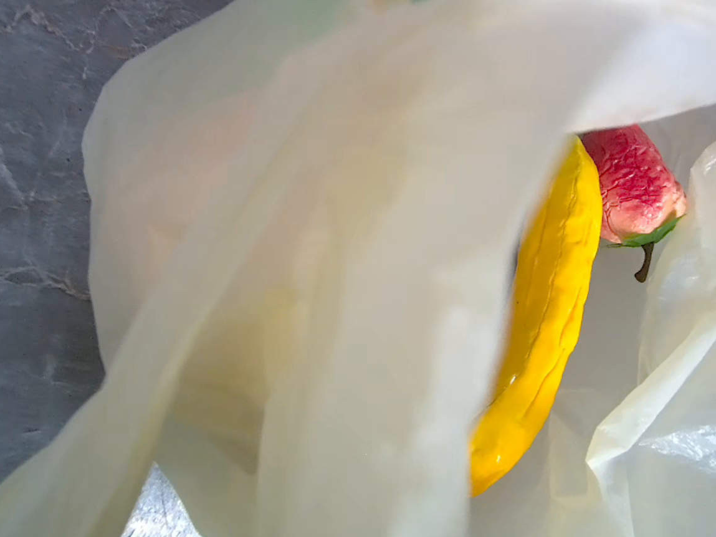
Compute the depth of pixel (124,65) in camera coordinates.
0.117 m

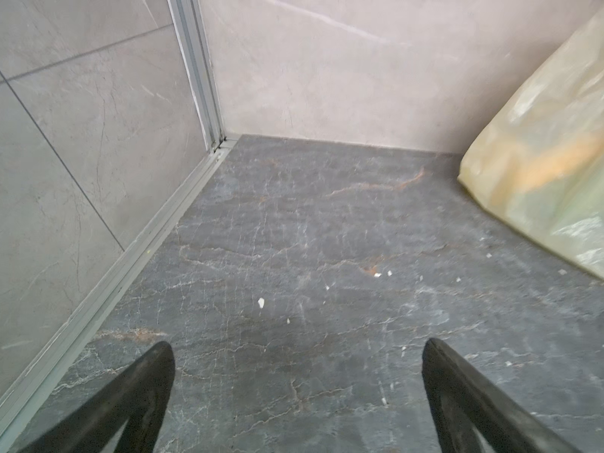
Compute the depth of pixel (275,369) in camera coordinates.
0.221 m

